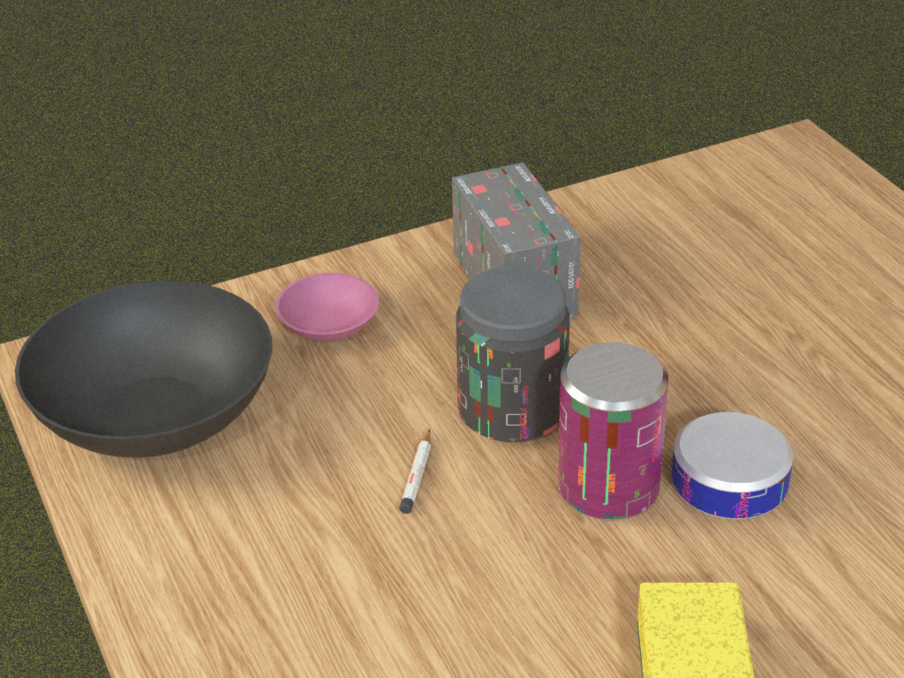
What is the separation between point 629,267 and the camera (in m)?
1.378

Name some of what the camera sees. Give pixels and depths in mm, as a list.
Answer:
- pencil (416, 475): 1161 mm
- box (514, 228): 1286 mm

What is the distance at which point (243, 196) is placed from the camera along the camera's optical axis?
2.743 meters

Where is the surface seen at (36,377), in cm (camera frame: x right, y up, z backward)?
(-31.8, -2.9, -121.4)

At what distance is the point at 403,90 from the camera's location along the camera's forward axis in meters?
3.027

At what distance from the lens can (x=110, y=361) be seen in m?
1.268

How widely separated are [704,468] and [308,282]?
1.291 ft

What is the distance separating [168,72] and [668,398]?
208.0 cm

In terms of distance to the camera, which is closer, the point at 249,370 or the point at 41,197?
the point at 249,370

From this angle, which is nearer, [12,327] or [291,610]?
[291,610]

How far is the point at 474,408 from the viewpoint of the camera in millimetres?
1188

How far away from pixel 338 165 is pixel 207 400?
161.5 centimetres

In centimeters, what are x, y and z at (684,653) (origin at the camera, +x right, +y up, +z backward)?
(14.4, -19.5, -98.4)

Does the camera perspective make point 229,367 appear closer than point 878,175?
Yes

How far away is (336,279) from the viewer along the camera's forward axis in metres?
1.339

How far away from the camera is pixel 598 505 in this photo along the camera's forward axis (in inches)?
44.08

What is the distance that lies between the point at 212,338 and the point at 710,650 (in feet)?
1.622

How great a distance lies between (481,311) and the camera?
114.6 cm
